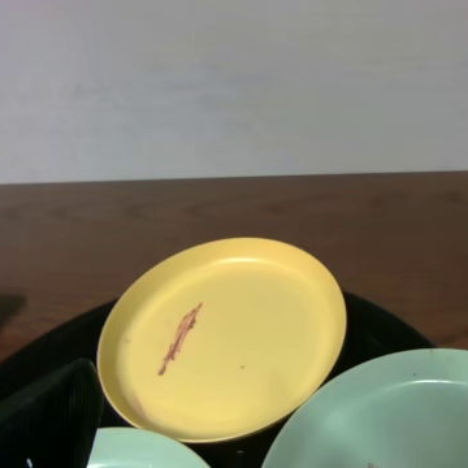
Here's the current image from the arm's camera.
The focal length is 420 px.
The forward offset of the yellow plate seen at <222, 337> from the gripper's fingertips along the gripper's pointing direction is 20 centimetres.
To bring the tool in line with the yellow plate seen at <222, 337>, nudge it left.
